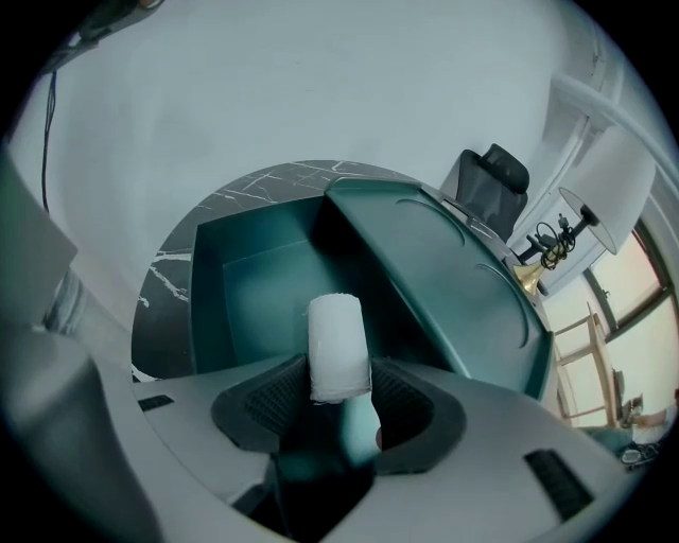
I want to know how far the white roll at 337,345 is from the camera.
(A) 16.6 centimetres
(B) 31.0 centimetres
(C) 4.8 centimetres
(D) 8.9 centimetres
(D) 8.9 centimetres
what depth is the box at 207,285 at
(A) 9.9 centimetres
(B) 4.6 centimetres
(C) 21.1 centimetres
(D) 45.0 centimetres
(A) 9.9 centimetres
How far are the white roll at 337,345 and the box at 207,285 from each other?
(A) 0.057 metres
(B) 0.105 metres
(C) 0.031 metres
(B) 0.105 metres
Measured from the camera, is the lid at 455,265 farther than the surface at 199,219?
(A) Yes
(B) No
(B) No
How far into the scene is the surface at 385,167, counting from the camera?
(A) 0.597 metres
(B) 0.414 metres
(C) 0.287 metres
(A) 0.597 metres
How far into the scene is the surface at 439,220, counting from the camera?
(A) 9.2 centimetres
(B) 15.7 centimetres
(B) 15.7 centimetres
